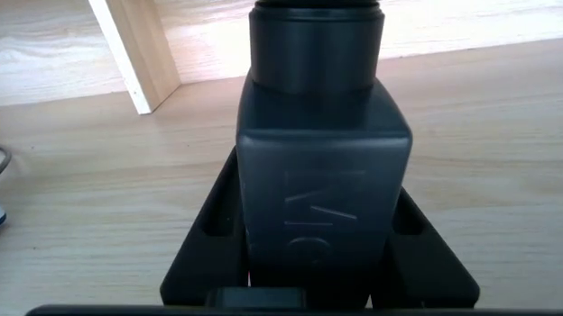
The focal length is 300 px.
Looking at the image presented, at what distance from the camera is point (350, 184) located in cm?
6.4

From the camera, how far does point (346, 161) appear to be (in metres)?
0.062

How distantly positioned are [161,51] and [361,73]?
371 millimetres

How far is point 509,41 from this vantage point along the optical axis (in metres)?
0.363

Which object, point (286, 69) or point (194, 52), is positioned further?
point (194, 52)

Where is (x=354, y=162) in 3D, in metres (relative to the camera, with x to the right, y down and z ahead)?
(0.015, 0.001, 0.062)

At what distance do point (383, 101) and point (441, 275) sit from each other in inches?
1.72

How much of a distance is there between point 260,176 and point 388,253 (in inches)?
1.63

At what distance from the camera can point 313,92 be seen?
0.070 meters

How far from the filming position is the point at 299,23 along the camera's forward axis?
0.201ft

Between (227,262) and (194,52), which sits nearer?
(227,262)

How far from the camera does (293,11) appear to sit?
0.060 metres

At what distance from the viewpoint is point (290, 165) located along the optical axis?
6.2 cm

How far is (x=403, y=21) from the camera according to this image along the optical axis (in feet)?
1.182

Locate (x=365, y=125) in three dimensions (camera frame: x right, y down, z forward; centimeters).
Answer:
(1.8, -0.7, 6.1)

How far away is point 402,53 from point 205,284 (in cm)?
39.7

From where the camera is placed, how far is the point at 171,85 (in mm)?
392

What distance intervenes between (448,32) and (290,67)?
0.385m

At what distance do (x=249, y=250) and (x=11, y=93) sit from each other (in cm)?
55.0

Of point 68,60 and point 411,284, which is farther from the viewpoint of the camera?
point 68,60

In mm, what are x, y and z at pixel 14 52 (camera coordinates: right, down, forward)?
(-361, -143, 396)
